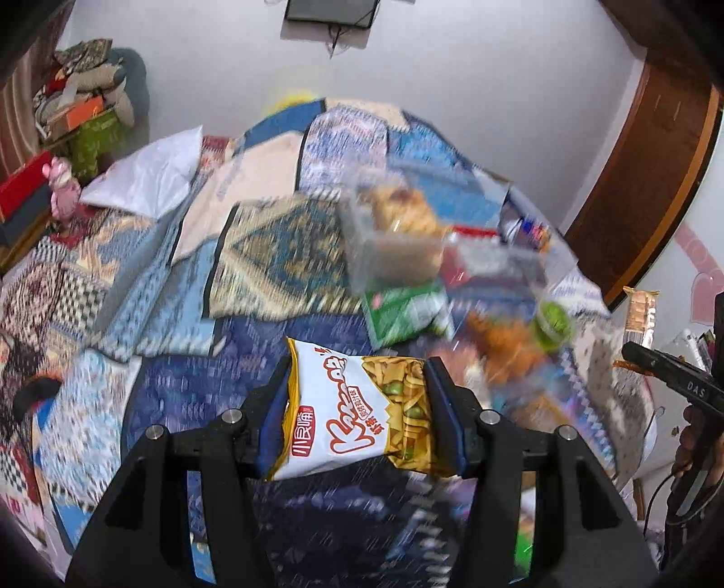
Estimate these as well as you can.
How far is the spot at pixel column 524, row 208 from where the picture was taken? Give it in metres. around 0.279 m
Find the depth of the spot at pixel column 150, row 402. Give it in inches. around 5.7 in
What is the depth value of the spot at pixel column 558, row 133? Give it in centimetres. around 127.2 cm
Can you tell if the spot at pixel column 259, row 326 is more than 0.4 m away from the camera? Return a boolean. false
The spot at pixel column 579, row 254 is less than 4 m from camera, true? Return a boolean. true
